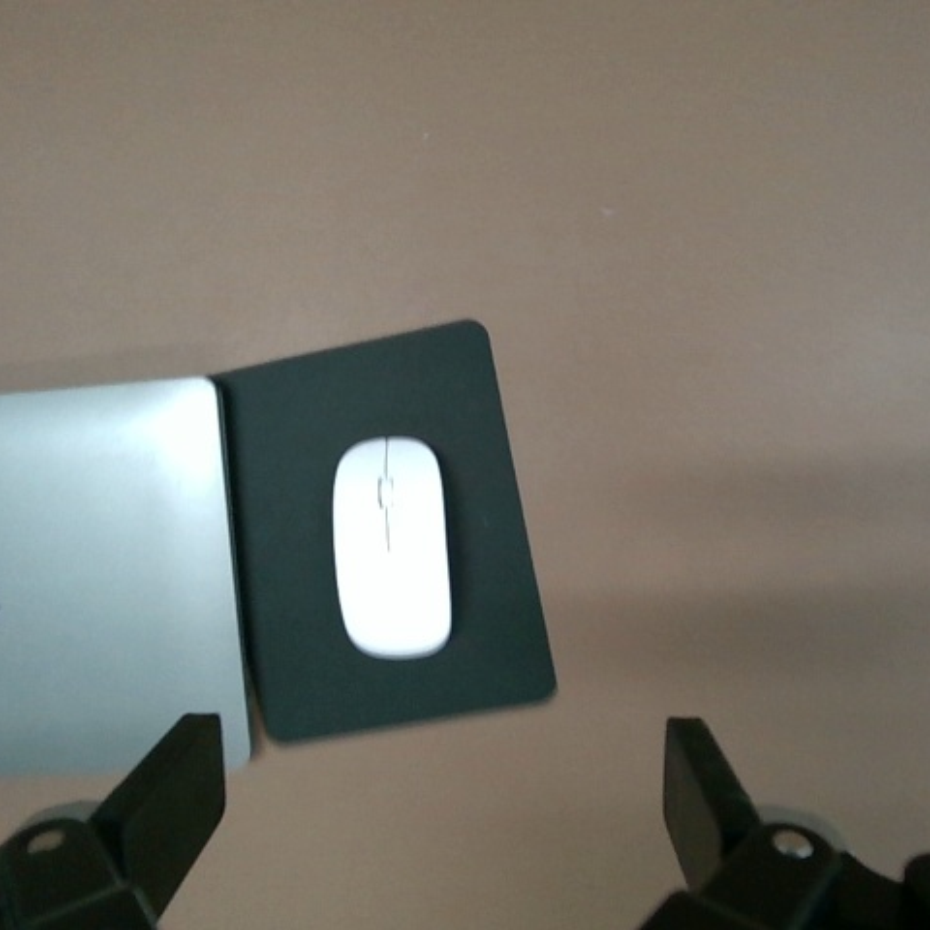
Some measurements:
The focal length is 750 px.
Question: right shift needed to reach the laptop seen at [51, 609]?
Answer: Nope

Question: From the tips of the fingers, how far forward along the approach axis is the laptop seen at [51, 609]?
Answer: About 23.7 cm

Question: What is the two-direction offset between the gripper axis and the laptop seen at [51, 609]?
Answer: Left by 22.8 cm; down by 3.2 cm

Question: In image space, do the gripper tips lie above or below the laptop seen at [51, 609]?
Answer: Below

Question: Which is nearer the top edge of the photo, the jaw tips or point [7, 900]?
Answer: The jaw tips

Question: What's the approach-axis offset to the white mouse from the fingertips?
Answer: About 22.0 cm

